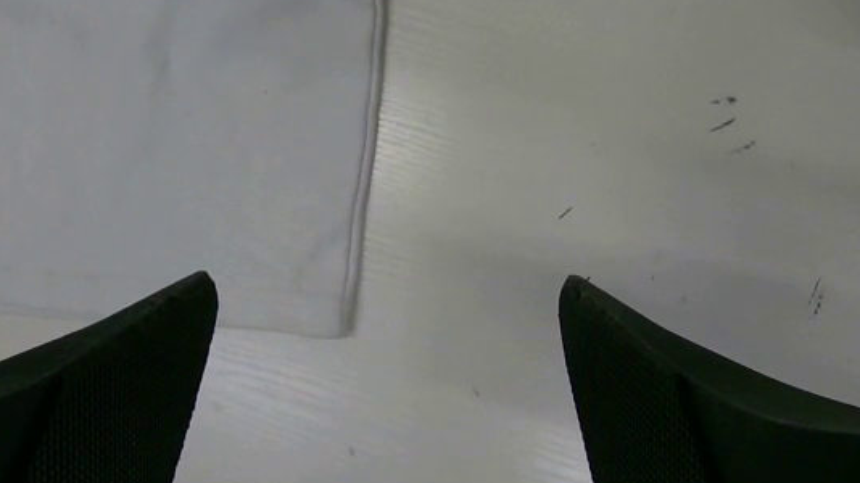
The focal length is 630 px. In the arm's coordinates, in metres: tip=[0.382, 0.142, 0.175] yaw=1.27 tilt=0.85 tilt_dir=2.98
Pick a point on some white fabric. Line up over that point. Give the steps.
White fabric: pixel (132, 10)
Spot straight below the gripper: (454, 236)
Offset right in the picture ~ -0.163 m
Offset up in the picture ~ 0.114 m
Picture right, in the arm's axes = (cos(yaw), sin(yaw)) = (cos(1.27), sin(1.27)) = (0.296, 0.955)
Picture up, in the arm's axes = (-sin(yaw), cos(yaw)) = (-0.955, 0.296)
Move = offset right * picture right + offset up * picture up = -0.163 * (0.296, 0.955) + 0.114 * (-0.955, 0.296) = (-0.157, -0.122) m
Goal = tip + move = (0.382, 0.142) + (-0.157, -0.122) = (0.225, 0.020) m
Distance to move = sqrt((-0.157)**2 + (-0.122)**2) = 0.199 m
Lined up already (within 0.02 m)? 0.199 >= 0.02, so no
